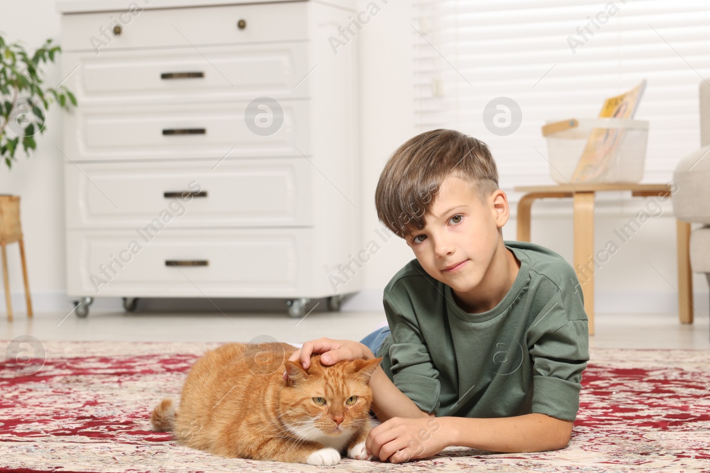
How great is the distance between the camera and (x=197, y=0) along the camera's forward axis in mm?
3321

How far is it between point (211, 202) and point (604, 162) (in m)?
1.47

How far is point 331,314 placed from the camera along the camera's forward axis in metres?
3.44

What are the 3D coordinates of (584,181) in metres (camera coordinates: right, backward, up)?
(0.70, -2.68, 0.17)

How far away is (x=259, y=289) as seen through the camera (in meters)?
3.32

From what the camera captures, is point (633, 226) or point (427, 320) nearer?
point (427, 320)

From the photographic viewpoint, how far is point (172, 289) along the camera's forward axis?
3.41 m

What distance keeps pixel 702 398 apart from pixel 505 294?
0.60 metres

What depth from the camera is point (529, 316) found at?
3.89ft

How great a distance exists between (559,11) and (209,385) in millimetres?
2591

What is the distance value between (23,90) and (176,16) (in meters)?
0.83

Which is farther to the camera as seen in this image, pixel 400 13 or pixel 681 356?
pixel 400 13

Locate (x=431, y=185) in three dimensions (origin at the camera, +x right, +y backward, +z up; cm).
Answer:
(10, -111, 6)

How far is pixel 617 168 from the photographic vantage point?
2669 millimetres

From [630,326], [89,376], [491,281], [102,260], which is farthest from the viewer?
[102,260]

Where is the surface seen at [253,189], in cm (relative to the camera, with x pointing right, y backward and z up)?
(-38, -331, 17)

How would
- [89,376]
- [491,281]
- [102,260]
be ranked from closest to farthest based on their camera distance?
[491,281] < [89,376] < [102,260]

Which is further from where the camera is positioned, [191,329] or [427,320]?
[191,329]

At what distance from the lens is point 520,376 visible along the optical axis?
123 cm

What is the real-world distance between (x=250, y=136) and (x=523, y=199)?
1.06 meters

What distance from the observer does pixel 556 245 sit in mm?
3431

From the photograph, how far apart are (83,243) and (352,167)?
1.09m

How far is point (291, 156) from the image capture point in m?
3.27
